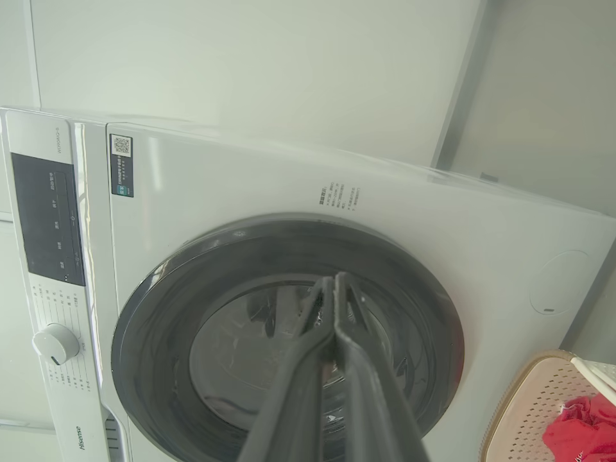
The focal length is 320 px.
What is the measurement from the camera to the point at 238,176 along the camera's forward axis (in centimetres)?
33.7

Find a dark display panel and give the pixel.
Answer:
[47, 212]

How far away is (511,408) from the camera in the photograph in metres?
0.426

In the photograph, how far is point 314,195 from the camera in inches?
13.69

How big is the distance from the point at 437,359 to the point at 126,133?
441mm

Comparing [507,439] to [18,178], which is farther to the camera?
[507,439]

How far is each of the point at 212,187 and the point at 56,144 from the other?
0.457ft

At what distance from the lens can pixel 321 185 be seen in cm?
34.6

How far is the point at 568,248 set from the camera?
393 mm

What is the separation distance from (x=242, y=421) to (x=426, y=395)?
27.6 centimetres

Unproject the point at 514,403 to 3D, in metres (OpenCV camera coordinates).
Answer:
(0.304, 0.254, 0.424)

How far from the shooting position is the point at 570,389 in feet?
1.334

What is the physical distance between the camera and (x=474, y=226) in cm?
37.0

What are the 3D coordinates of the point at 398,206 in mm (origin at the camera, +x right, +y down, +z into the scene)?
(103, -28, 357)

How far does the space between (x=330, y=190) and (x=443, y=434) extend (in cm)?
44.2

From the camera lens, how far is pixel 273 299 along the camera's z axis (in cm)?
41.1

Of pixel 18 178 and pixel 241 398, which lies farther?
pixel 241 398

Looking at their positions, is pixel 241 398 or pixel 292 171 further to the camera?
pixel 241 398
